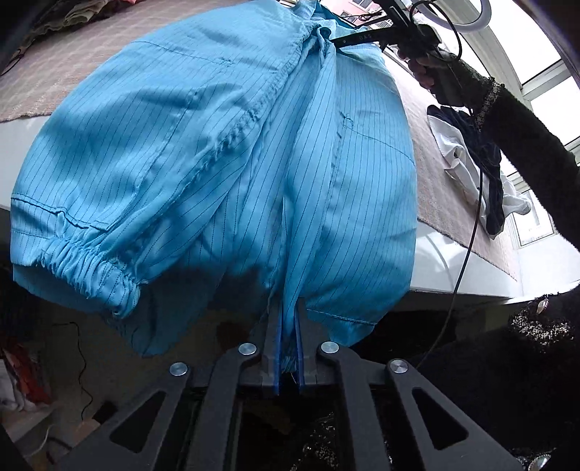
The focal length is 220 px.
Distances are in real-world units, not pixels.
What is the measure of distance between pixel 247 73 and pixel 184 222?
0.110 m

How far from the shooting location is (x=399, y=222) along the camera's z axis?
0.137 metres

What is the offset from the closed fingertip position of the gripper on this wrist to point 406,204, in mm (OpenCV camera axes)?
(88, -64, 14)

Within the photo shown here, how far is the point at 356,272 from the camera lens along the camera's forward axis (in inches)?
4.73

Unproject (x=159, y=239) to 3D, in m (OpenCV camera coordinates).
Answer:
(-0.050, -0.002, 0.077)

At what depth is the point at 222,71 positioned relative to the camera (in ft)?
0.355

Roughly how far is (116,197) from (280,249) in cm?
8.3

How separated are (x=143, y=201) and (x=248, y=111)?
0.226ft

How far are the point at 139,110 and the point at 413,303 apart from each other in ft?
0.857

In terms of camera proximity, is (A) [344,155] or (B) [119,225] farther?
(A) [344,155]

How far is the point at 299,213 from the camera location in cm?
10.9

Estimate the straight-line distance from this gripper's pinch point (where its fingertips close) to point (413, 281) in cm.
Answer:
11.7

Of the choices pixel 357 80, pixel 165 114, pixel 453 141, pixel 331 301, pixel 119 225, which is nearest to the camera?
pixel 119 225

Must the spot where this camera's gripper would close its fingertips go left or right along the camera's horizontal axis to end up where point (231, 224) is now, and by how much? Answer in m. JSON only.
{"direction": "left", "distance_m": 0.025}

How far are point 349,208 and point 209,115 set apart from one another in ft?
0.297

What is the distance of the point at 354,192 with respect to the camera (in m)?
0.127

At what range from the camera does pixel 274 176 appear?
0.386ft

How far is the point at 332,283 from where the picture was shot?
4.62 inches

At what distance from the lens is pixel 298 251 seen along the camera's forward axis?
0.350 feet

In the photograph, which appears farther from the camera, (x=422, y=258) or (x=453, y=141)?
(x=453, y=141)

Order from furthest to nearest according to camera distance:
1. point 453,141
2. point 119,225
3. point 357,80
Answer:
point 453,141, point 357,80, point 119,225

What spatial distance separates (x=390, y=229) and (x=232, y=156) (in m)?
0.103

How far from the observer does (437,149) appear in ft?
1.023

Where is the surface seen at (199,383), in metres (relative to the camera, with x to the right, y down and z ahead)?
(-0.030, 0.048, 0.062)

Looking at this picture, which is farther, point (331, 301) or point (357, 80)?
point (357, 80)

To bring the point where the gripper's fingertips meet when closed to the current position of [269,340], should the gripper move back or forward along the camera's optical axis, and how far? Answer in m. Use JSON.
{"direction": "back", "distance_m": 0.046}

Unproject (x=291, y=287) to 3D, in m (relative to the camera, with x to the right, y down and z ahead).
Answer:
(0.002, 0.021, 0.106)
